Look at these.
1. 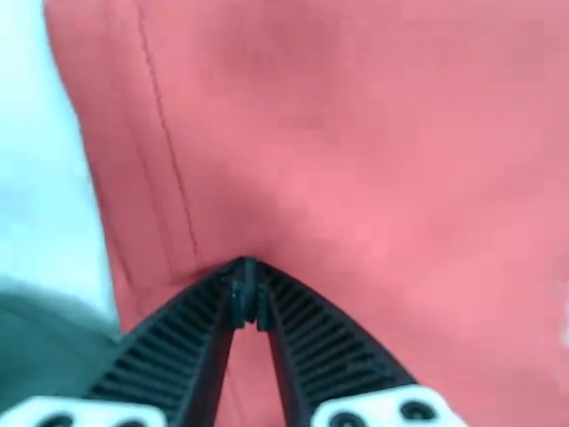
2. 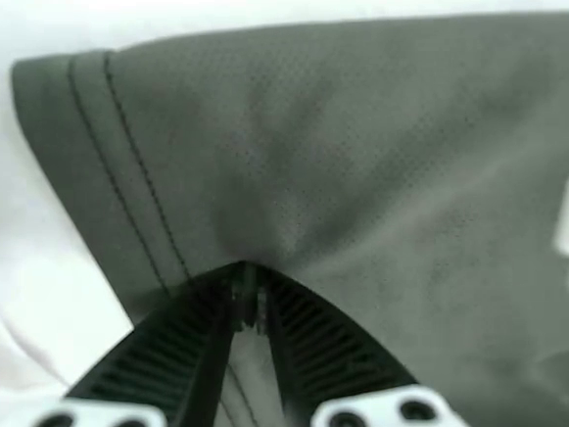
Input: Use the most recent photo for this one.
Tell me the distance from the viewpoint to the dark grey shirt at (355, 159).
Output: 9.6cm.
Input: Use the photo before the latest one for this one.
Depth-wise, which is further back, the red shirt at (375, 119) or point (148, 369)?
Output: The red shirt at (375, 119).
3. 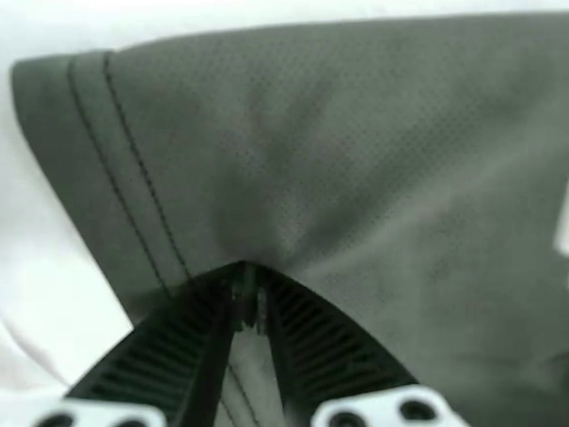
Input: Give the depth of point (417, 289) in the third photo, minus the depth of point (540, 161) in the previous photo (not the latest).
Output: 3.6cm.
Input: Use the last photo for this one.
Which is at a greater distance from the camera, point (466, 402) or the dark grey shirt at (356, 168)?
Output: Point (466, 402).
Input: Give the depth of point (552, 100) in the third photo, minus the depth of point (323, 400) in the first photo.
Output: 2.9cm.
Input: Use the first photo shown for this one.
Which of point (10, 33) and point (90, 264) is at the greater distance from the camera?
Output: Point (90, 264).
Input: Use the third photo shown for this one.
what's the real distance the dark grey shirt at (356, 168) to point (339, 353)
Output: 4.5cm.
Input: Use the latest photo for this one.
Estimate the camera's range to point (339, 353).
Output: 9.0cm.
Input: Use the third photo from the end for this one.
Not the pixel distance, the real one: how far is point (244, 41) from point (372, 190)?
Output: 5.3cm.
